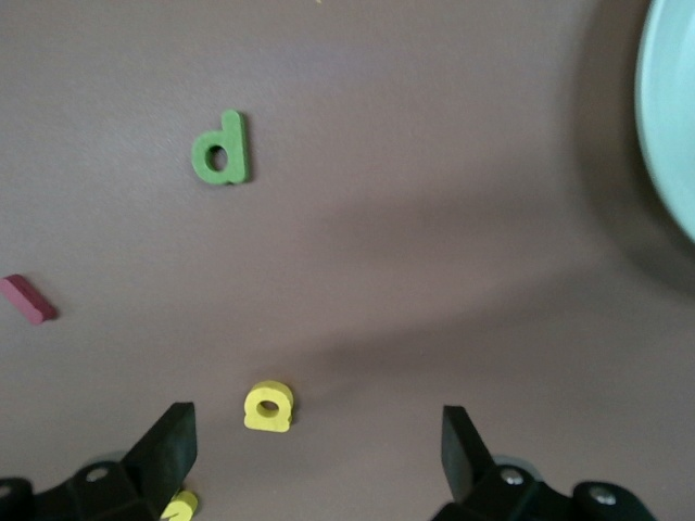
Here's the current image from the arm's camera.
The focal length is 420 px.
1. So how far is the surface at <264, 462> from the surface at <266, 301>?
Approx. 3.7 inches
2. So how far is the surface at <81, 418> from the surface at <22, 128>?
Approx. 6.1 inches
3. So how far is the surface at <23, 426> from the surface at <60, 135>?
Approx. 6.4 inches
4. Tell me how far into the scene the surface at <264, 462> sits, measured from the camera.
Approx. 9.2 inches
